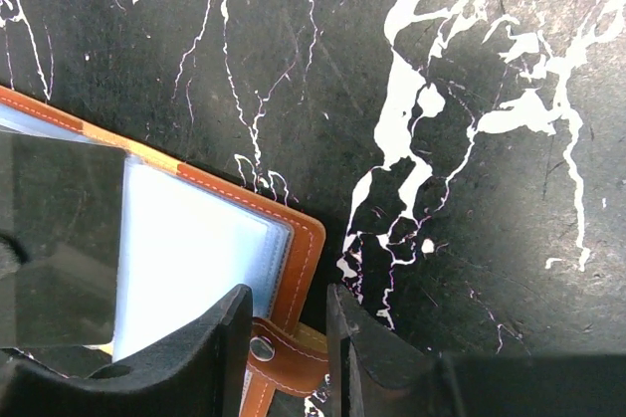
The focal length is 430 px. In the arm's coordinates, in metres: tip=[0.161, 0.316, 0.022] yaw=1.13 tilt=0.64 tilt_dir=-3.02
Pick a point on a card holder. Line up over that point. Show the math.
Card holder: pixel (292, 373)
Going straight down, the gripper lands at: (286, 294)
Gap right in the picture ≈ 0.005 m
Gap up in the picture ≈ -0.025 m
Picture right, in the arm's axes = (cos(yaw), sin(yaw)) = (cos(1.13), sin(1.13)) = (0.427, 0.904)
Picture up, in the arm's axes = (-sin(yaw), cos(yaw)) = (-0.904, 0.427)
Move = gap right * picture right + gap up * picture up = 0.005 * (0.427, 0.904) + (-0.025) * (-0.904, 0.427) = (0.025, -0.006) m
Target = tip + move = (0.161, 0.316) + (0.025, -0.006) = (0.186, 0.310) m
Distance to move = sqrt(0.025^2 + (-0.006)^2) = 0.026 m
Lined up before moving (within 0.02 m)? 0.026 >= 0.02, so no
